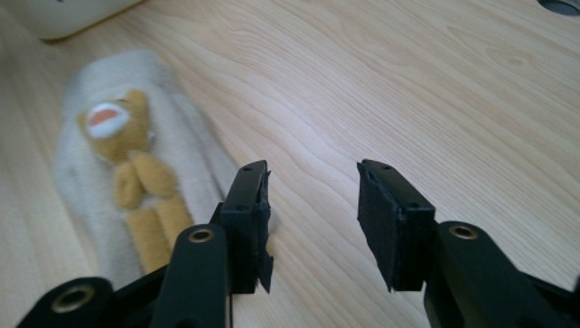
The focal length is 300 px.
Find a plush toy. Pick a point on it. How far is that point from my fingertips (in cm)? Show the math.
Where the fingertips would meet: at (313, 181), depth ≈ 11.2 cm
Plush toy: at (114, 122), depth ≈ 16.5 cm
Forward = object depth − fingertip depth = 16.5 − 11.2 = 5.3 cm
Right of the fingertips ≈ -10.6 cm
Down from the fingertips ≈ -3.0 cm
Total distance = √(forward² + right² + down²) = √(5.3² + (-10.6)² + (-3.0)²) = 12.2 cm
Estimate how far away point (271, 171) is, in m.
0.207
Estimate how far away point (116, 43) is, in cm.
28.9
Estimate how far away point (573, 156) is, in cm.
19.5
